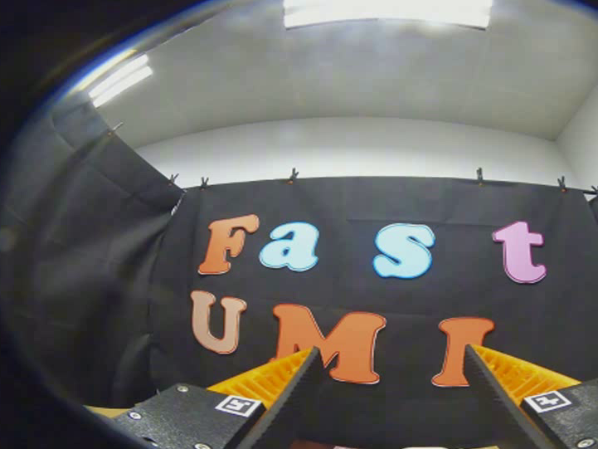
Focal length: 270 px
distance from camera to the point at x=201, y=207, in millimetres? 1232
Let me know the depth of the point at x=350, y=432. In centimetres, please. 53.8
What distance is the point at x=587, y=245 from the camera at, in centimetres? 51.8
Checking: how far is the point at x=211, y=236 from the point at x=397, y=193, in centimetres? 75.0
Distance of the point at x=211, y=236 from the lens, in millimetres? 1098
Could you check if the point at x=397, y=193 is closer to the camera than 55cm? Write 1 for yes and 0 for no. 0
